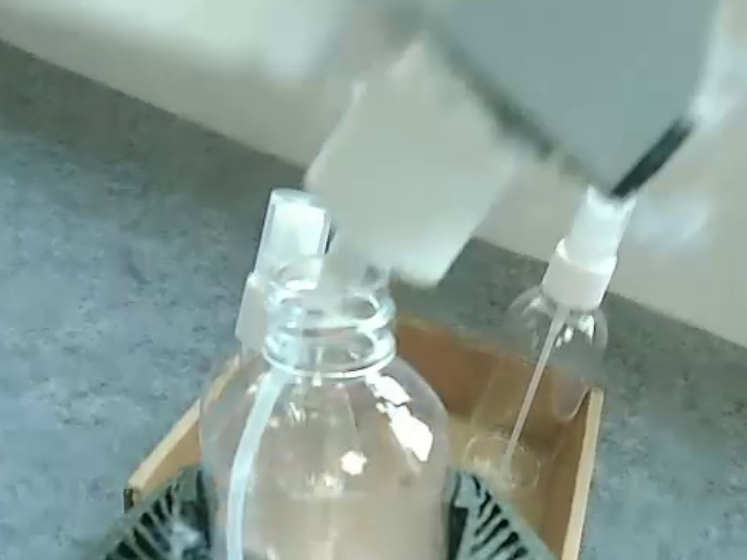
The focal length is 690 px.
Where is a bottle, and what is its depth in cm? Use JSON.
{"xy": [328, 441], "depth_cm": 10.9}
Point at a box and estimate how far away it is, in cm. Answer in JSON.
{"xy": [455, 361], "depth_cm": 34.5}
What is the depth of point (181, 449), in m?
0.261
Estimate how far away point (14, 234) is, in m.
0.414
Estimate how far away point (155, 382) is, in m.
0.338
